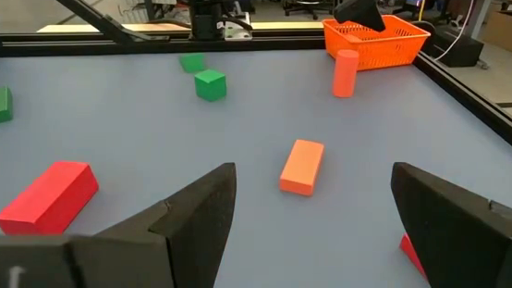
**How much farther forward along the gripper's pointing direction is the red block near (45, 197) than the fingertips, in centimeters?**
around 8.9 centimeters

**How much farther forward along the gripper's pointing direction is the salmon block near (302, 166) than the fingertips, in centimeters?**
around 15.0 centimeters

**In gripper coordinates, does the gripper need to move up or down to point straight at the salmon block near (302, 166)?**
down

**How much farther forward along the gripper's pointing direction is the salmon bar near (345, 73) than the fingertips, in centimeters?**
around 30.2 centimeters

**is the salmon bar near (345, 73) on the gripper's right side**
yes

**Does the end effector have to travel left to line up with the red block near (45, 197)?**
yes

